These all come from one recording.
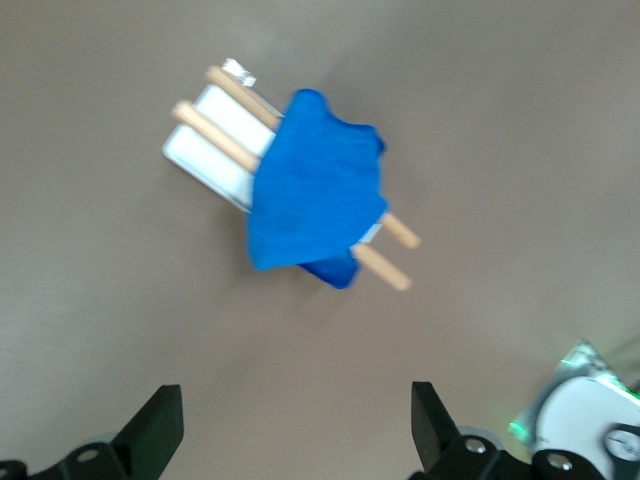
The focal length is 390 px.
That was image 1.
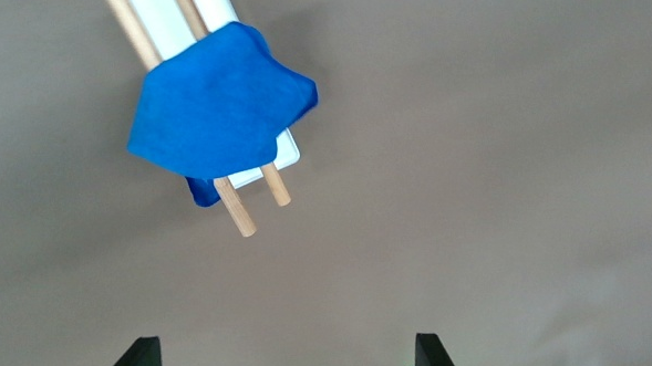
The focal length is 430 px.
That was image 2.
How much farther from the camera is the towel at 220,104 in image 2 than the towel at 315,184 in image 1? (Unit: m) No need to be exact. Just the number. 0.05
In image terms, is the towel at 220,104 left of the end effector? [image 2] Yep.
